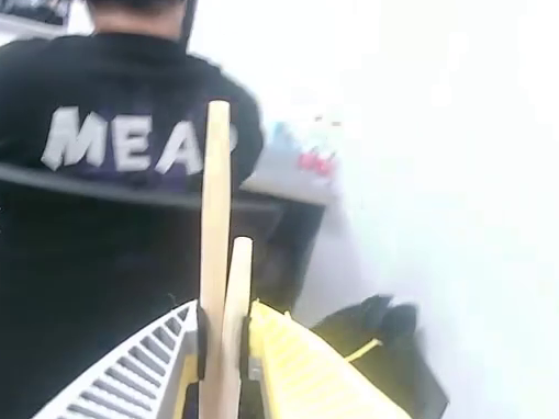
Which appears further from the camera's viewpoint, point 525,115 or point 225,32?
point 225,32

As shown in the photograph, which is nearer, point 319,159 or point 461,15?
point 461,15

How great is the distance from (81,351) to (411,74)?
4.409ft

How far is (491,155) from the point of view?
127.0cm

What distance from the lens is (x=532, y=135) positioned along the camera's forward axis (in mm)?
1162

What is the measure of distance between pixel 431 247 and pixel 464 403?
1.362ft

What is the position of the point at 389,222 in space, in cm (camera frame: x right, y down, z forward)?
(35.3, 4.1, 162.2)

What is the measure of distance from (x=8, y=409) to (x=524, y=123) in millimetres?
1176

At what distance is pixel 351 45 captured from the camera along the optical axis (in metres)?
2.026

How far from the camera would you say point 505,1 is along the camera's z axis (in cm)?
131.4

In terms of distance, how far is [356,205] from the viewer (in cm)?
181.7

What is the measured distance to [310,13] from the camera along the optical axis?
206.0 cm

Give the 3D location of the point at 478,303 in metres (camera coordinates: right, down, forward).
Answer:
(0.481, 0.228, 1.229)

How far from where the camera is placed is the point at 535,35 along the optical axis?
1205mm

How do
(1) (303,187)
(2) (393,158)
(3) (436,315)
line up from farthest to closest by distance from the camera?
1. (1) (303,187)
2. (2) (393,158)
3. (3) (436,315)

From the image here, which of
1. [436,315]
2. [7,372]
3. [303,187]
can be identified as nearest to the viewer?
[7,372]

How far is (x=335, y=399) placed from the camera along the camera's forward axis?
0.089m

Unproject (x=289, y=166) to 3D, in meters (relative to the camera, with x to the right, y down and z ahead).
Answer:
(0.042, -0.185, 2.136)

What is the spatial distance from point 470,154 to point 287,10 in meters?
1.088

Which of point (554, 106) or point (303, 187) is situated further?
point (303, 187)

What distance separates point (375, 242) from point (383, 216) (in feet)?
0.310

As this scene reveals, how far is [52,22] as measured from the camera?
2.751m

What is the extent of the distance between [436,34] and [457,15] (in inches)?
3.43
